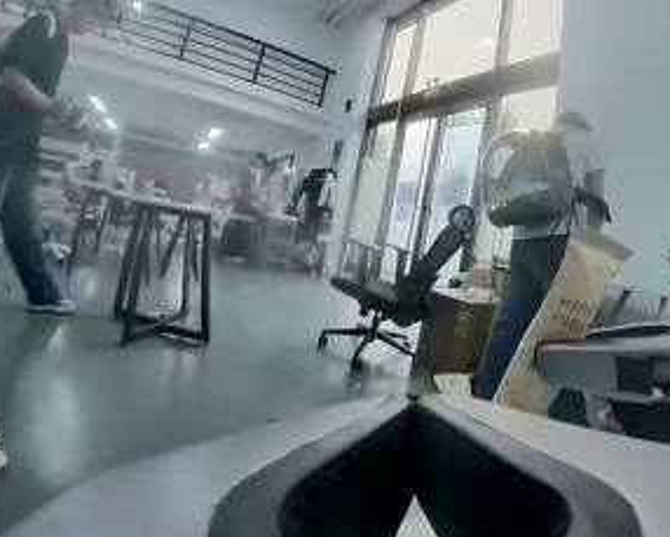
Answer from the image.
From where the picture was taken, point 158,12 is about 4.59 m away.
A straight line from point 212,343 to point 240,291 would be 1.35 m long.
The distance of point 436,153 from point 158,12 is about 4.89 m.
